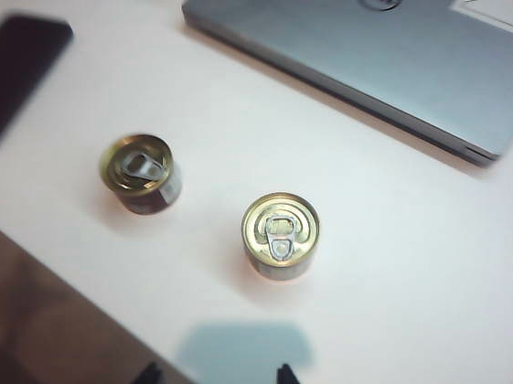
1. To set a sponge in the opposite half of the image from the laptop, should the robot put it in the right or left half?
left
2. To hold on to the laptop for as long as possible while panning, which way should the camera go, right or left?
right
